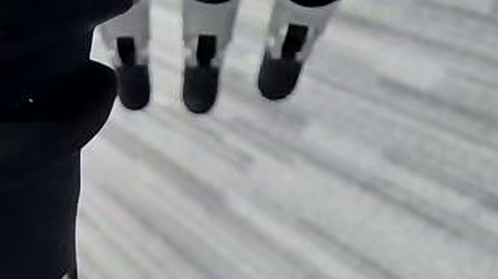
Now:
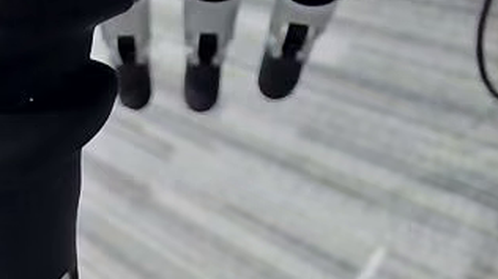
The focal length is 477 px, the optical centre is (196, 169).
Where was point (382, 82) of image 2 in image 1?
[476, 111]
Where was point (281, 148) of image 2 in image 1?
[362, 169]
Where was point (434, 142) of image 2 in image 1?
out of view
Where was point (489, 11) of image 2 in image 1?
out of view
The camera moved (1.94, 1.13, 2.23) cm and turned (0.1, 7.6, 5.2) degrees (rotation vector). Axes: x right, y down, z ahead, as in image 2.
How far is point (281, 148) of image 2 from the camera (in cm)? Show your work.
Same point in image 1: (362, 169)
Lens distortion: small
Corrected for the turn = (362, 169) rotated by (-0.1, -7.6, -5.2) degrees = (293, 158)
Shift in x = 293 − 281 = 12 px
Pixels from centre = 293 − 196 = 97 px
Depth = (focal length × move right − pixels from centre × move ahead) ÷ shift = (477 × 1.94 − 97 × 2.23) ÷ 12 = (925.38 − 216.31) ÷ 12 = 709.07 ÷ 12 = 59.1 cm
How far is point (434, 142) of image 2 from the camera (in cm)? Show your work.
Same point in image 1: out of view, so can't triangulate
Depth by eye ≈ 51.3 cm
